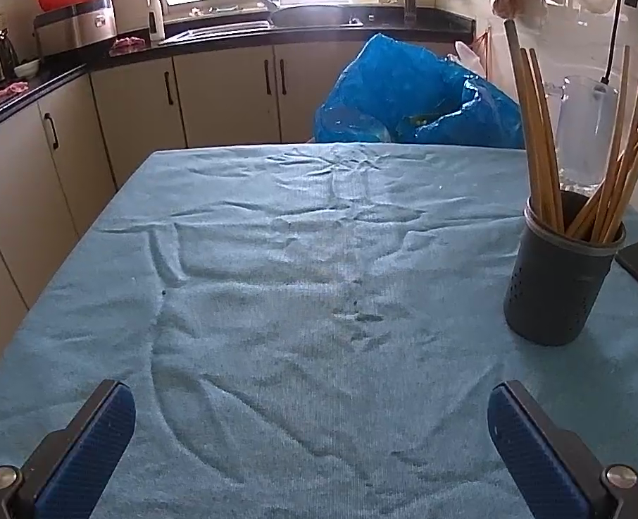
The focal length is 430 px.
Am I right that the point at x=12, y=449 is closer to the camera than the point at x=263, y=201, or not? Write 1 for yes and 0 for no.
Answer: 1
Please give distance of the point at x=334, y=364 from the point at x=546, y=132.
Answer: Close to 23.6 cm.
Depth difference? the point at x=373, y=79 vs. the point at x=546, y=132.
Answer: It's 52.2 cm deeper.
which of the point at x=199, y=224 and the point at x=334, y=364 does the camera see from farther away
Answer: Looks like the point at x=199, y=224.
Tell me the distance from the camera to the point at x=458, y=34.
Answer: It's 131.3 cm away.
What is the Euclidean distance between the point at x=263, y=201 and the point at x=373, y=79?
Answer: I get 45.9 cm.
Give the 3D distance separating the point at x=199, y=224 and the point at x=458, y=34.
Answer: Roughly 129.2 cm in a straight line.
